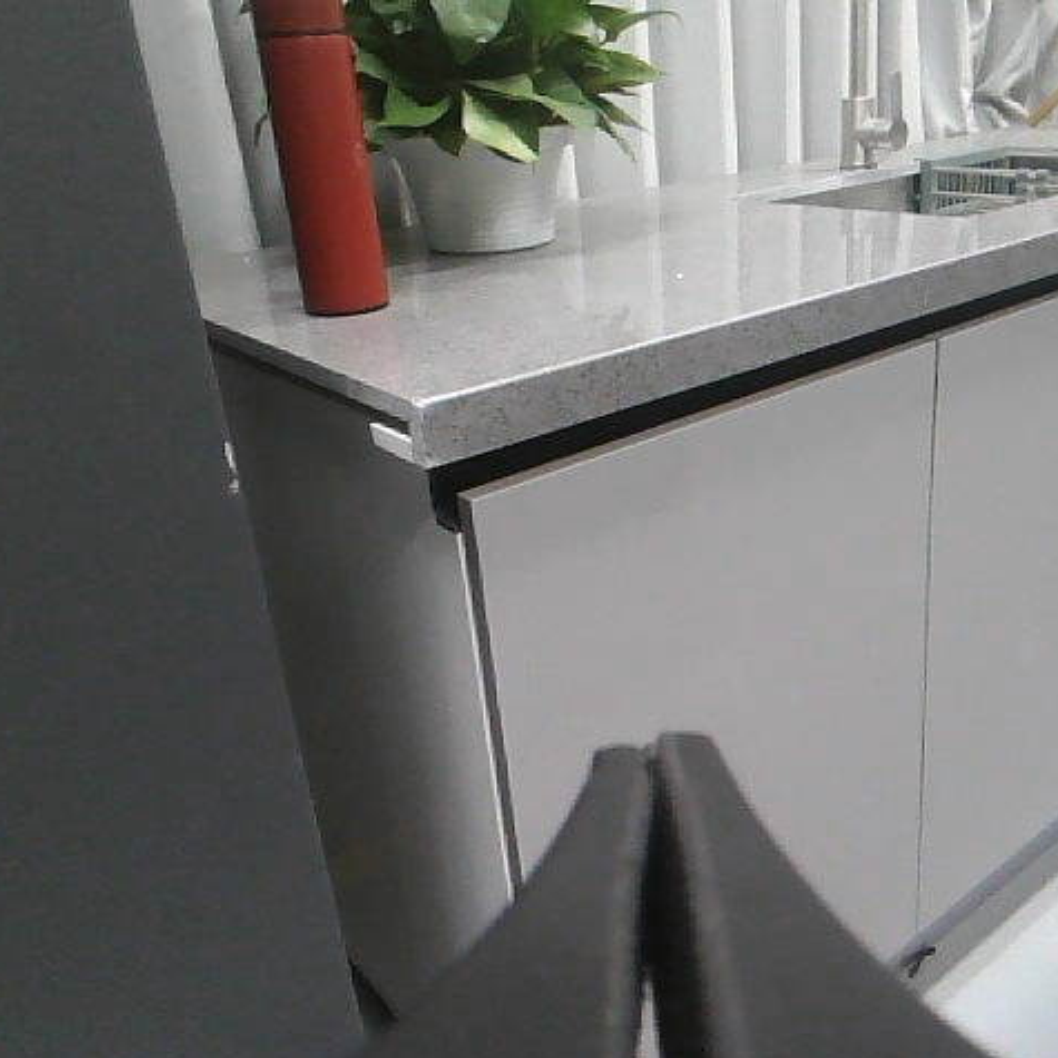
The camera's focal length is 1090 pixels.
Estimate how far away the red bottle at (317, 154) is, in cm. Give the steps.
Actual size: about 6.1 cm
Endpoints: (280, 161), (363, 146)
Size in the image = sqrt((363 - 280)^2 + (161 - 146)^2) = 84 px
Depth = focal length * actual size / size in the image = 1090 * 6.1 / 84 = 79.2 cm
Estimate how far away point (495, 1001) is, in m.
0.069
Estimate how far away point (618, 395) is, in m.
0.721
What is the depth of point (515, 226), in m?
1.078
